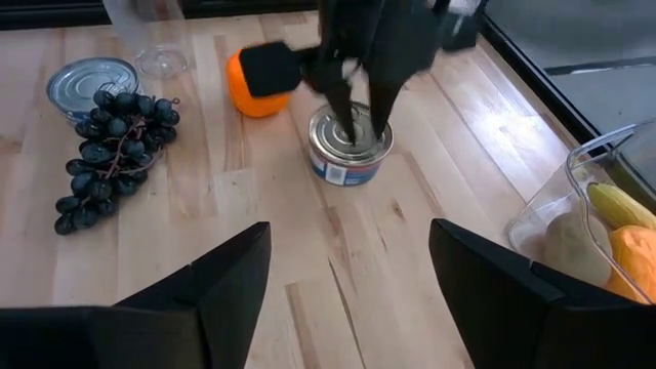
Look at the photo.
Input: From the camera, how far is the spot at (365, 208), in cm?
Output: Somewhere near 34 centimeters.
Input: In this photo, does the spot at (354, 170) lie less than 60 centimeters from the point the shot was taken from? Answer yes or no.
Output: Yes
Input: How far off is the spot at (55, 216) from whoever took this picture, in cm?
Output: 30 centimeters, roughly.
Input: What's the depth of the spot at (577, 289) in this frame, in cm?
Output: 6 centimeters.
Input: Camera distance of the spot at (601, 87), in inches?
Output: The depth is 75 inches.
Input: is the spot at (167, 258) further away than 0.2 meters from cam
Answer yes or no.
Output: Yes
